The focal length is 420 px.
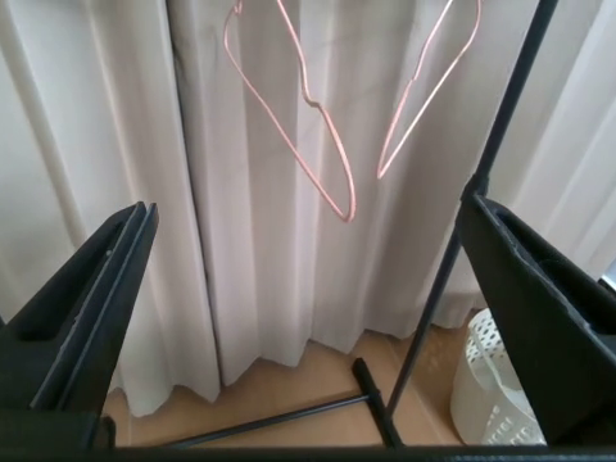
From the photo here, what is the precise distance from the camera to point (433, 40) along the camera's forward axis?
28.62 inches

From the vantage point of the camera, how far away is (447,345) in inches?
56.61

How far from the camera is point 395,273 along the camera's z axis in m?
1.236

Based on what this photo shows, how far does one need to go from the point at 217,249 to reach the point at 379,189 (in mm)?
372

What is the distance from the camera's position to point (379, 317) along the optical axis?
1373 mm

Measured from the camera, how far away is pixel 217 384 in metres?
1.207

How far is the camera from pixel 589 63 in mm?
899

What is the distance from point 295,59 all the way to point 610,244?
51.16 inches

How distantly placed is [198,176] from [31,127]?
0.278 metres

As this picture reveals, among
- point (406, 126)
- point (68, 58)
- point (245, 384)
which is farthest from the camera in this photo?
point (245, 384)

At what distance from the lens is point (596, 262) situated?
1489mm

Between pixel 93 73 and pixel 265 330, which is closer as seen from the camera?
pixel 93 73

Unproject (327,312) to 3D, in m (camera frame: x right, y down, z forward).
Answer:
(0.056, 0.239, 1.242)

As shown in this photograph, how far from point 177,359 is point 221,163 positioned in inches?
25.22

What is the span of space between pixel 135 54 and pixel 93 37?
63mm

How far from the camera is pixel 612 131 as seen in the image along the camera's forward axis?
1066 millimetres

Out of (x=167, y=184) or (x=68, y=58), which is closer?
(x=68, y=58)

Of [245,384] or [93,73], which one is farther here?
[245,384]

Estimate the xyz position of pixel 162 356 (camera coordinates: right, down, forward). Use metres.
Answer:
(-0.393, 0.337, 1.101)

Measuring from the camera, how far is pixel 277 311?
112.4cm

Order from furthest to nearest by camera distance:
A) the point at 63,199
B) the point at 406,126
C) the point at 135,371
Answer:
the point at 135,371
the point at 406,126
the point at 63,199

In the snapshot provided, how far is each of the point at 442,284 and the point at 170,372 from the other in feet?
2.626

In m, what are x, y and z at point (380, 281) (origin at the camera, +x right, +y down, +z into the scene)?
(0.205, 0.144, 1.219)
